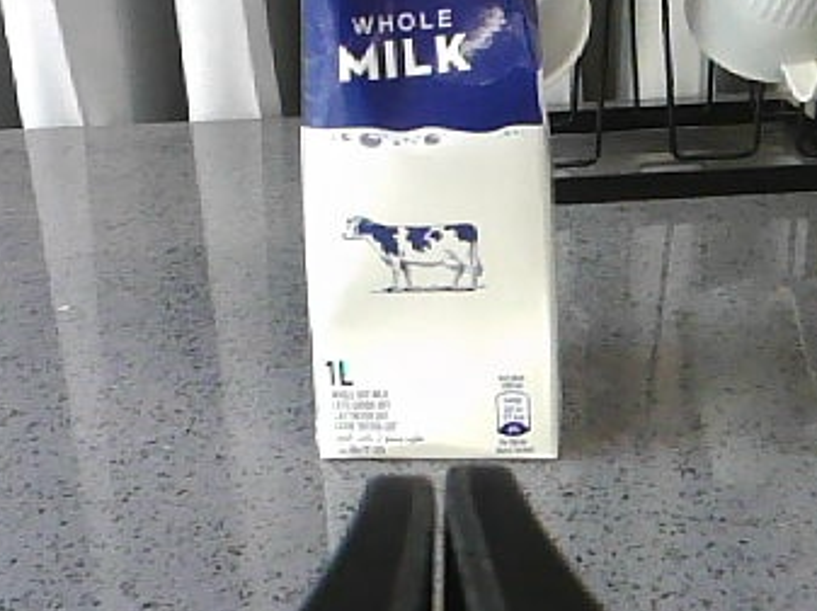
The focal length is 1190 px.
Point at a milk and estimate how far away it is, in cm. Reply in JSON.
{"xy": [423, 120], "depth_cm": 31.8}
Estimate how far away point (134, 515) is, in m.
0.347
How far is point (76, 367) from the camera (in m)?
0.439
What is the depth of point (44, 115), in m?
0.767
